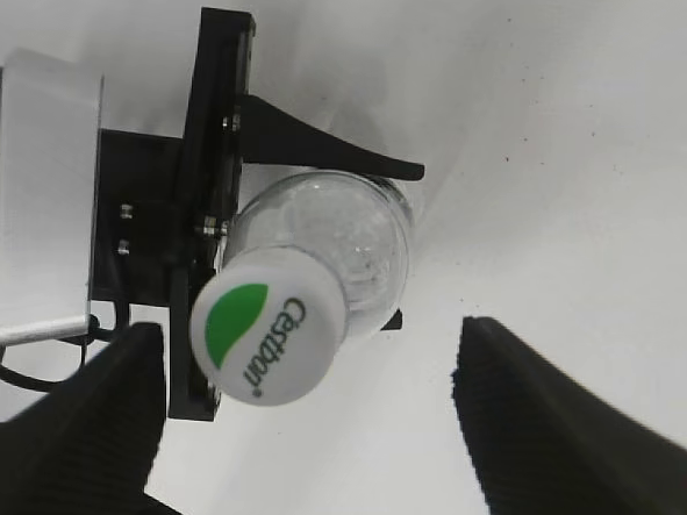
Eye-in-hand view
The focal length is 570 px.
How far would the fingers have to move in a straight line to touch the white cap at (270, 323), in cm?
1.3cm
